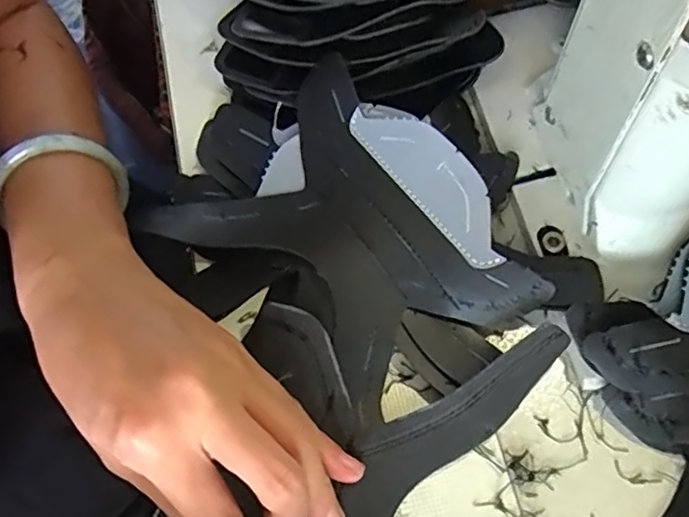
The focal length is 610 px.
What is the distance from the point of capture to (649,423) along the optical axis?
23.9 centimetres

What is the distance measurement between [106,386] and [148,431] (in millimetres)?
23

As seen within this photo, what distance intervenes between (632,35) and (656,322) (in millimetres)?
111

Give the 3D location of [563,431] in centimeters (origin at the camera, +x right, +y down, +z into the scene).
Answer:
(9.2, 7.2, 24.9)

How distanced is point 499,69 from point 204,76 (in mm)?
153

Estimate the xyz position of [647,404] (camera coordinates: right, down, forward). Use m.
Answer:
(0.121, 0.058, 0.238)

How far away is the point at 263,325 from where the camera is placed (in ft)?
0.829

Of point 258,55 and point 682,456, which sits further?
point 258,55

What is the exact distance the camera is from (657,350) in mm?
235

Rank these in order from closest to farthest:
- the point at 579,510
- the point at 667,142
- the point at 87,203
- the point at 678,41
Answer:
the point at 678,41
the point at 667,142
the point at 579,510
the point at 87,203

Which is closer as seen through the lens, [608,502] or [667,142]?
[667,142]

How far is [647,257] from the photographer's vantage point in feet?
0.854

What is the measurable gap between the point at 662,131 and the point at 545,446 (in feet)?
0.425

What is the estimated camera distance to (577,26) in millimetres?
230

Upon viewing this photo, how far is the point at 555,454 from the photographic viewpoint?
245 millimetres

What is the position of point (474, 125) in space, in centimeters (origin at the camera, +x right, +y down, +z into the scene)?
(6.3, -6.4, 29.6)

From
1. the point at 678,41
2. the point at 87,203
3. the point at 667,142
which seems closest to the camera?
the point at 678,41

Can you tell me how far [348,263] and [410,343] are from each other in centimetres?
4.4

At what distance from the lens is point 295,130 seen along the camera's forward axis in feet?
0.949

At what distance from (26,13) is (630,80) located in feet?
1.013

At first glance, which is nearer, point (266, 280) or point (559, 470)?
point (559, 470)

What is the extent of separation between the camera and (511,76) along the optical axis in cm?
30.8

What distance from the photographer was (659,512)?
232mm
